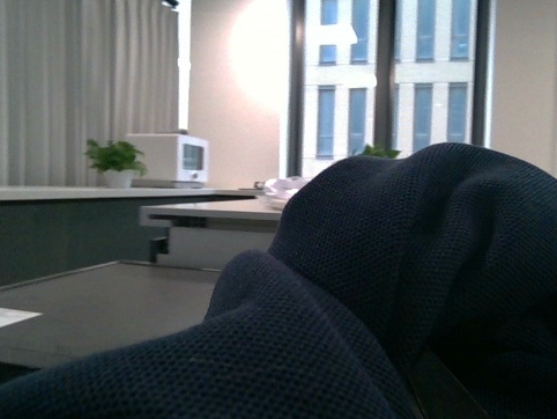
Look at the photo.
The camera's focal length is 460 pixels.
How far is the spot at pixel (312, 257) from where the picture was taken? Roughly is fine. 83 mm
Compare the depth of the spot at pixel (216, 215) and the spot at pixel (317, 304). Which is farther? The spot at pixel (216, 215)
Locate the clothes and estimate the distance from the camera (millimetres). (399, 329), 76 mm
